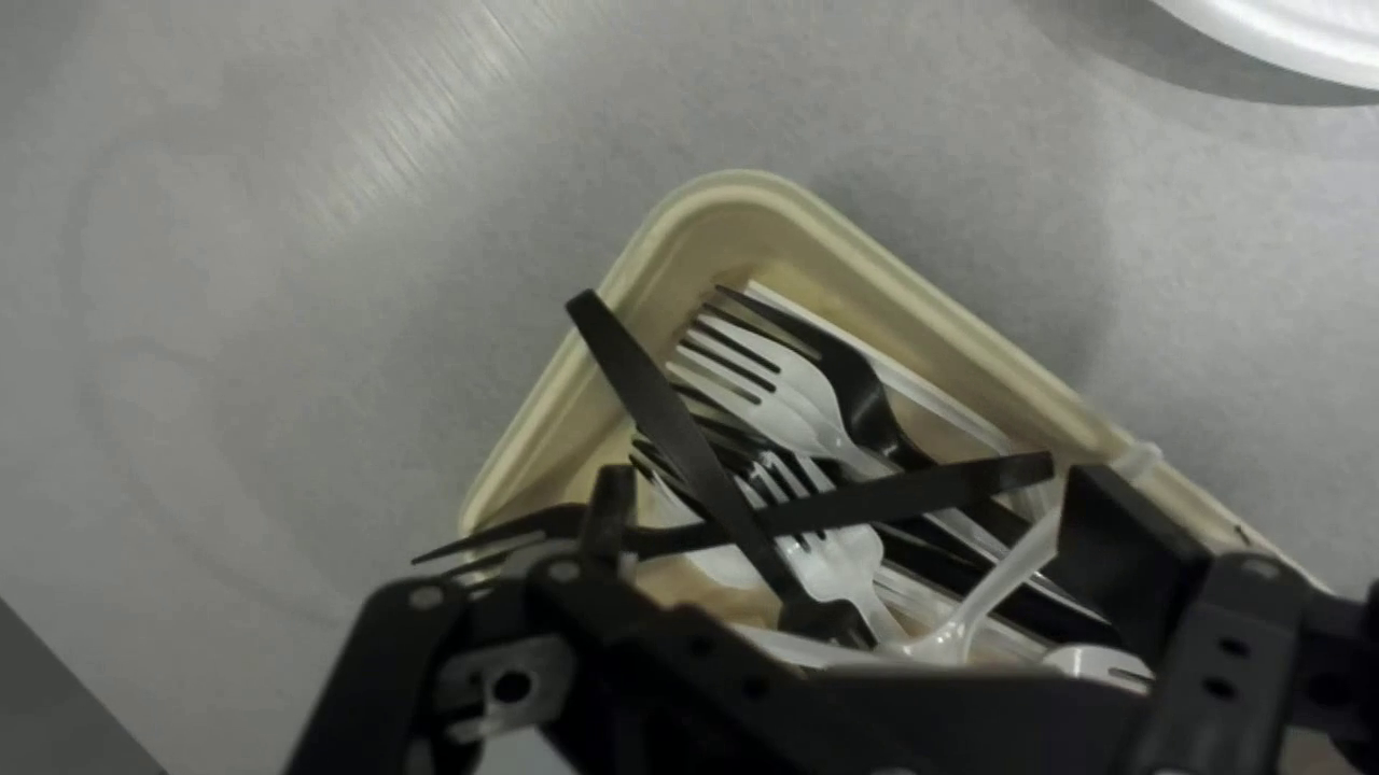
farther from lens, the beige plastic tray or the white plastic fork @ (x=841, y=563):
the white plastic fork
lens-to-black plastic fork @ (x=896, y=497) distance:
216 millimetres
